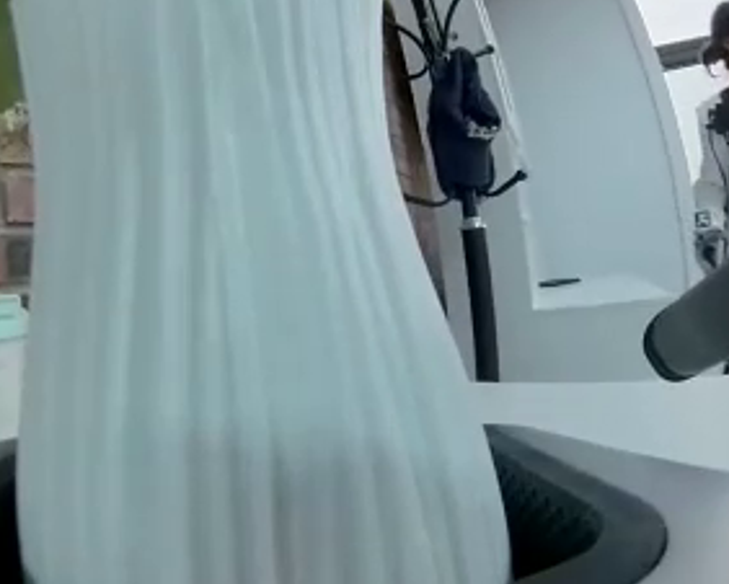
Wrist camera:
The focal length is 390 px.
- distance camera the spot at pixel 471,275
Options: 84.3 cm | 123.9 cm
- 84.3 cm
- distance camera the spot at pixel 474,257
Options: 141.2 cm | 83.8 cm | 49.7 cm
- 83.8 cm
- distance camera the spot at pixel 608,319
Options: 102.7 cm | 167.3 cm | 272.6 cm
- 102.7 cm
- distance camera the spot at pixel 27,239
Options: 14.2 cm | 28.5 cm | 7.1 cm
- 28.5 cm
